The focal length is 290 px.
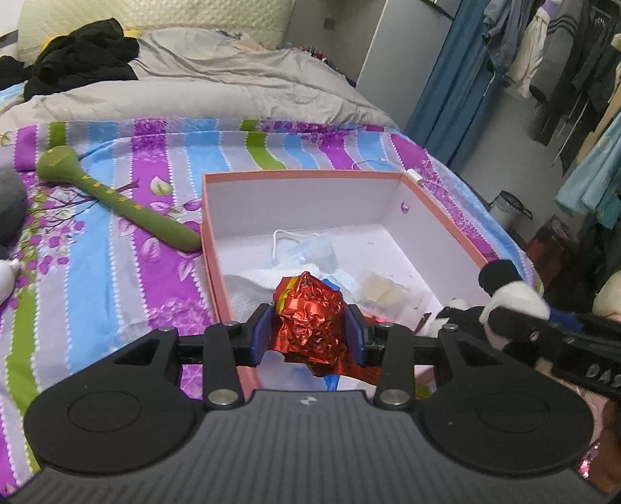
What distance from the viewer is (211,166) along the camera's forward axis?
1.780 ft

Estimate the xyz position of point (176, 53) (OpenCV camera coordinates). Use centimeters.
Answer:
(-46.3, -65.9, 76.8)

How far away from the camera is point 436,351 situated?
9.0 centimetres

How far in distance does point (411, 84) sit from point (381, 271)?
2126 millimetres

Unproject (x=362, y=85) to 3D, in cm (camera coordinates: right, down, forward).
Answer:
(36.3, -110.5, 178.7)

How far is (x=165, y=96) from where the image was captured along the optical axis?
0.555m

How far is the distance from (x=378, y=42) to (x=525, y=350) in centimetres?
201.8

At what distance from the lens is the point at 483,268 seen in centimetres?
19.6

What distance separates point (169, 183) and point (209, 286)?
0.242 meters

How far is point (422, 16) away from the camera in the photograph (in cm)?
148.1

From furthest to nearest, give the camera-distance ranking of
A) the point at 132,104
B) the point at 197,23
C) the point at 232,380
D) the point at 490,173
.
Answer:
the point at 490,173, the point at 197,23, the point at 132,104, the point at 232,380

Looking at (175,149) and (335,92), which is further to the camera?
(335,92)

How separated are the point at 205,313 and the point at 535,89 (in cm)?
115.9

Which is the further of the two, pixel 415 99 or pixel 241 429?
pixel 415 99

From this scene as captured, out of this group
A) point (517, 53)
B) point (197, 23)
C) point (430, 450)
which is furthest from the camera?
point (197, 23)

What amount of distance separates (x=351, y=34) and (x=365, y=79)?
37.2 centimetres

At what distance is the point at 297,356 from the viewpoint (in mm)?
134

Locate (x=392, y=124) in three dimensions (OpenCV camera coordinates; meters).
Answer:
(0.302, -0.441, 0.979)

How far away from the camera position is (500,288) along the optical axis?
17.4cm

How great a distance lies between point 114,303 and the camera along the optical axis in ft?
0.991

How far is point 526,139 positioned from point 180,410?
238.6 cm

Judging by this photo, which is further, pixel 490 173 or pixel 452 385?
pixel 490 173

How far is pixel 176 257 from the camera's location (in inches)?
15.18
